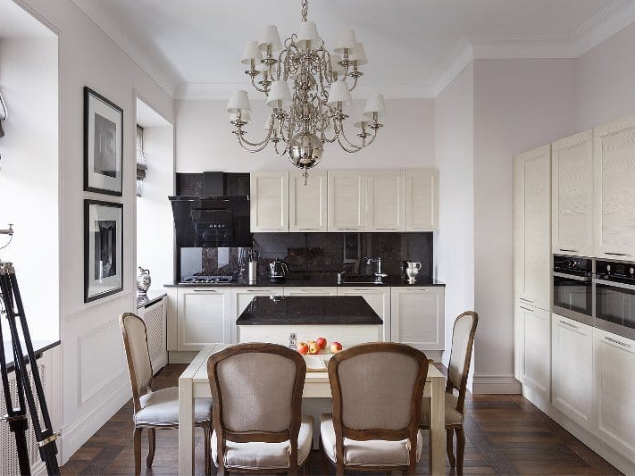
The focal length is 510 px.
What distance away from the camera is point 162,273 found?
571 centimetres

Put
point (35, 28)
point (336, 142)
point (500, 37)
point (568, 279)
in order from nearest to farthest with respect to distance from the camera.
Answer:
point (35, 28), point (568, 279), point (500, 37), point (336, 142)

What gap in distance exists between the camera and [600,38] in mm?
4049

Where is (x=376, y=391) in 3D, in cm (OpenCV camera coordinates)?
(26, 67, 223)

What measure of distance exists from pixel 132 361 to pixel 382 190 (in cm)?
360

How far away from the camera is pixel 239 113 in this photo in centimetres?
293

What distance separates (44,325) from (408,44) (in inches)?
142

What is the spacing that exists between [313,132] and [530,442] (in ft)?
8.24

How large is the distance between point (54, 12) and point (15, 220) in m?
1.26

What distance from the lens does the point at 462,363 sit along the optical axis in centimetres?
292

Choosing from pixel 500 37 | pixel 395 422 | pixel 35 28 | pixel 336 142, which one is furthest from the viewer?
pixel 336 142

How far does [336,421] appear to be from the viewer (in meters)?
2.26

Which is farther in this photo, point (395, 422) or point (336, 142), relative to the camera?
point (336, 142)

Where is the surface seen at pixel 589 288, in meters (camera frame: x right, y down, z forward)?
(1.75, 0.33, 3.33)

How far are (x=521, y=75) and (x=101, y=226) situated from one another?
12.0 ft

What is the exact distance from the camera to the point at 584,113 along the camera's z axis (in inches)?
169

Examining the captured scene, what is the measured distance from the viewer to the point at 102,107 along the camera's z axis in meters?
3.64

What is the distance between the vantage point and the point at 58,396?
2996 millimetres

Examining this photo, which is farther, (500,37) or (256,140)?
(256,140)

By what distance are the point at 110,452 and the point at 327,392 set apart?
67.4 inches

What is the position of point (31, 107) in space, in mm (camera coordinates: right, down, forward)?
(-1696, -774, 2979)

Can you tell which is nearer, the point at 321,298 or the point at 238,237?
the point at 321,298

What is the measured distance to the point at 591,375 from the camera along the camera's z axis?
328 cm
